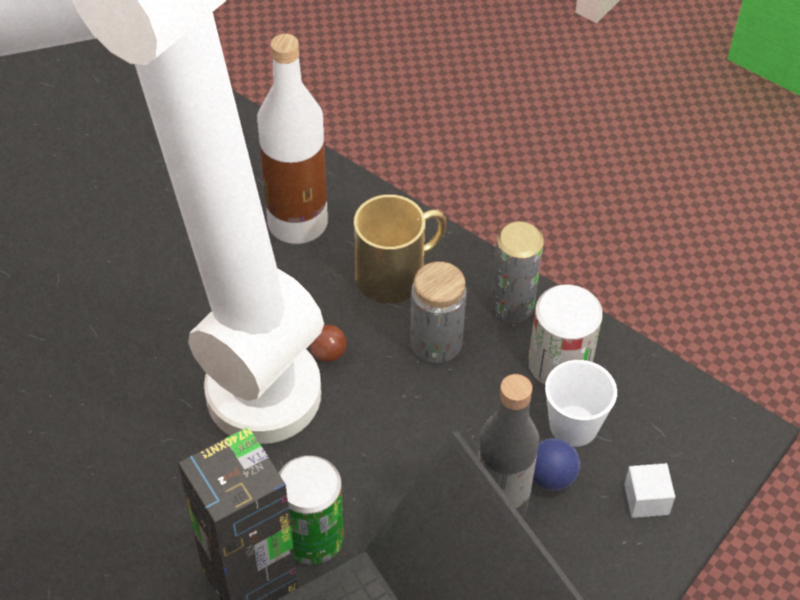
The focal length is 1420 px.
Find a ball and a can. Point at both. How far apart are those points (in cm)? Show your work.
Ball: at (329, 344), depth ≈ 163.8 cm
Can: at (314, 508), depth ≈ 141.6 cm
Gap in the image plane ≈ 15.7 cm
Depth gap = 163.8 − 141.6 = 22.2 cm
Straight-line distance = √(gap in the image plane² + depth gap²) = √(15.7² + 22.2²) = 27.2 cm
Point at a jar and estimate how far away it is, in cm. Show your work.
Pixel: (437, 312)
Opposite edges: (411, 311), (464, 313)
Size in pixels = √((464 − 411)² + (313 − 311)²) = 53 px
True size ≈ 6.0 cm
Distance = focal length × true size / size in pixels = 1420 × 6.0 / 53 = 160.8 cm
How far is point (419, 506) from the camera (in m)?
1.453
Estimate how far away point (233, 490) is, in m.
1.313
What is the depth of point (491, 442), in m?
1.428
